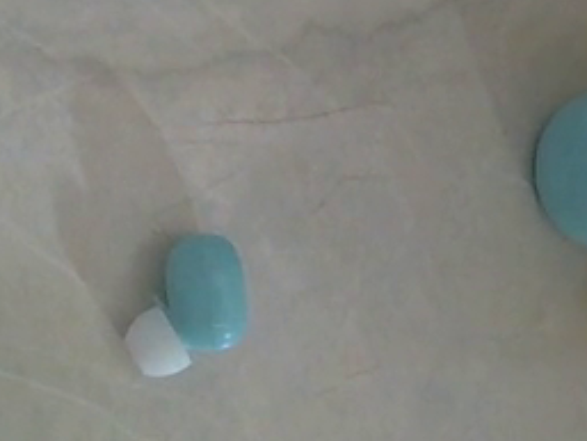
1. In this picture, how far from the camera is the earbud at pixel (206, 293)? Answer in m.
0.163 metres
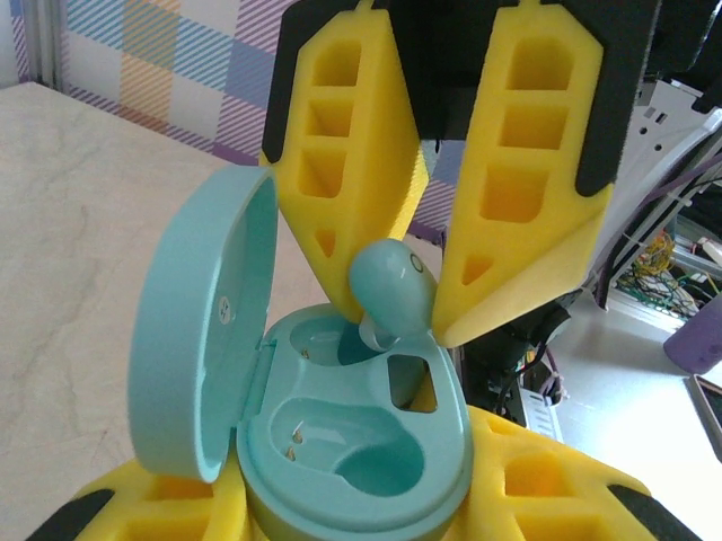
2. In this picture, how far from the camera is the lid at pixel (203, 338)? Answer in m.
0.054 metres
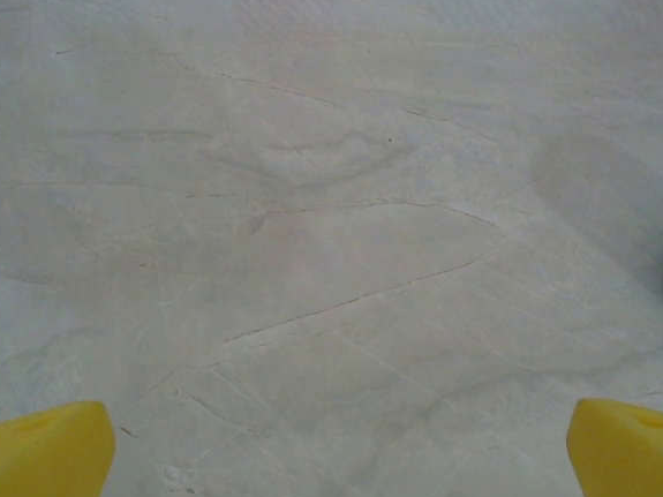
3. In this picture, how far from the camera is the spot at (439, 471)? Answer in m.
0.133 metres
